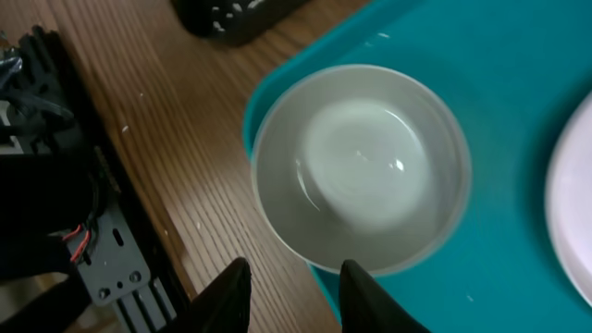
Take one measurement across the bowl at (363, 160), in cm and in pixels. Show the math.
True size ≈ 12.3 cm
Opposite edges: (253, 163), (471, 173)
Apparent size = √((471 − 253)² + (173 − 163)²) = 218 px
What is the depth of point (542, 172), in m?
0.18
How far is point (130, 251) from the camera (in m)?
0.24
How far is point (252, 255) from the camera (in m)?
0.24
